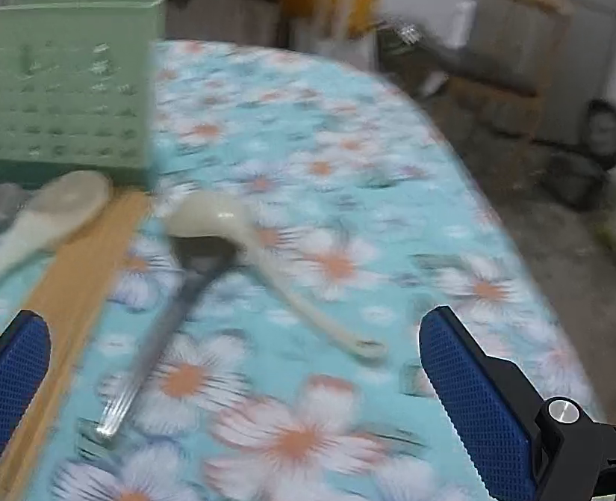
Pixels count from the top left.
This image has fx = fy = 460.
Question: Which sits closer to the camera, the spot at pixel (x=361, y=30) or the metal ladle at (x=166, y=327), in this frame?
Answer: metal ladle at (x=166, y=327)

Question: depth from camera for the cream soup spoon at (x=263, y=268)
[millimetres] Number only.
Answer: 280

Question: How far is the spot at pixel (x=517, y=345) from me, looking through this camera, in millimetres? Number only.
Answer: 258

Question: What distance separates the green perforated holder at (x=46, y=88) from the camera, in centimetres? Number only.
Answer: 26.2

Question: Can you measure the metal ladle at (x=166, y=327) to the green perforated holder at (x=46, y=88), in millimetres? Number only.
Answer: 185

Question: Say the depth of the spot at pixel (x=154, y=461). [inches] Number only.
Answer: 6.8

